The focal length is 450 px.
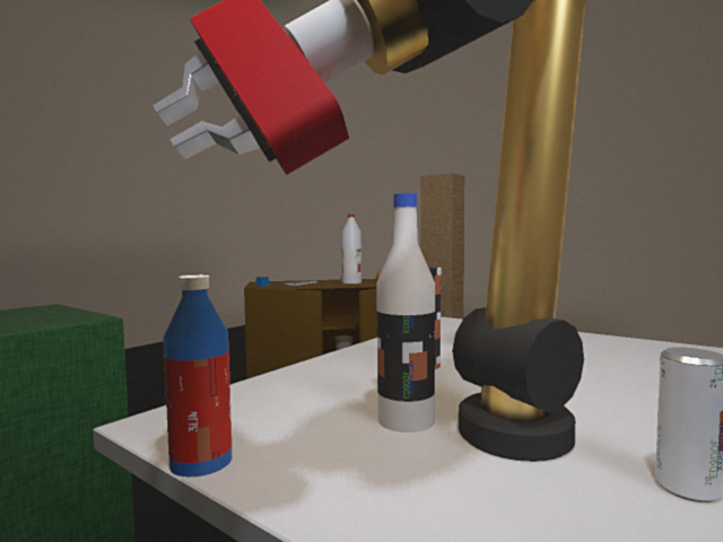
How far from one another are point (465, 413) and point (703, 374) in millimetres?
239

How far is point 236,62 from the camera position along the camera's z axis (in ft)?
1.042

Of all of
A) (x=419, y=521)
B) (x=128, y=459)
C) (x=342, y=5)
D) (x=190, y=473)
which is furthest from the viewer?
(x=128, y=459)

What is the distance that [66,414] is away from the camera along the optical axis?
1206mm

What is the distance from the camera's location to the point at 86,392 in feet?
4.082

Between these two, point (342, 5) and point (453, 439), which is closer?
point (342, 5)

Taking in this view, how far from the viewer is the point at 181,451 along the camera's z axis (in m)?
0.465

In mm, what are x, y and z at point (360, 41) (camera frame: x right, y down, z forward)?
(0, -168, 328)

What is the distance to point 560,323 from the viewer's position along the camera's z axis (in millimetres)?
498

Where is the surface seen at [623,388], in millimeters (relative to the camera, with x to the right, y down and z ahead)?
(417, 188, 716)

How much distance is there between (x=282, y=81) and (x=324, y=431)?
427 millimetres

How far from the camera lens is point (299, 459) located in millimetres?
502

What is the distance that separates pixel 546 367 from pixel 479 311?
0.112 metres

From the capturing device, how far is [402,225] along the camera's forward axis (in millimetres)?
569

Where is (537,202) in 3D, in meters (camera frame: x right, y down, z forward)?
(0.197, -0.077, 0.504)

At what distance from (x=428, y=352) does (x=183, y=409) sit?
29.1 centimetres

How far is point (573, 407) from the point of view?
644 millimetres

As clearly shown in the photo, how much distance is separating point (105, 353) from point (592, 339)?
4.248 ft

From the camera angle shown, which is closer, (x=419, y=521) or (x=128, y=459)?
(x=419, y=521)

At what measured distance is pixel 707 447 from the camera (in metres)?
0.405

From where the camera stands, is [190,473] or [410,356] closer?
[190,473]

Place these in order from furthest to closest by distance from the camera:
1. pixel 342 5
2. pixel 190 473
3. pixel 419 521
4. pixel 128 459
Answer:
1. pixel 128 459
2. pixel 190 473
3. pixel 419 521
4. pixel 342 5

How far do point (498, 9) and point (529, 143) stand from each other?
0.225 meters
